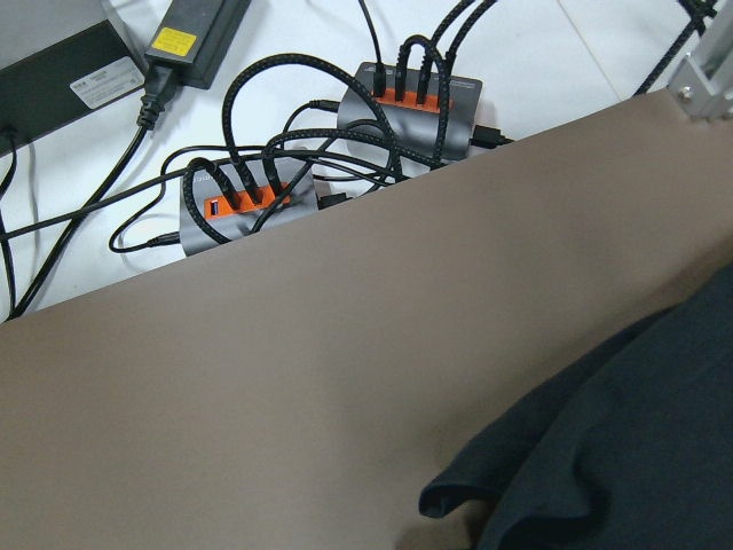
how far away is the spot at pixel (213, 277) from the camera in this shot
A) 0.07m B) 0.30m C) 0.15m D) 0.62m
B)

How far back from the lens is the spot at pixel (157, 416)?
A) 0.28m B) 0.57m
A)

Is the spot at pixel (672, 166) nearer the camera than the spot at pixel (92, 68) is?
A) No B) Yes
B)

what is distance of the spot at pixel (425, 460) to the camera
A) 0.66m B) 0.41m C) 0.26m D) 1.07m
C)

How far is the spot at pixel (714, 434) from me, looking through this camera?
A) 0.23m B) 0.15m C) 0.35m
A)

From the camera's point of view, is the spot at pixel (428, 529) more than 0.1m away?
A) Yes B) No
A)

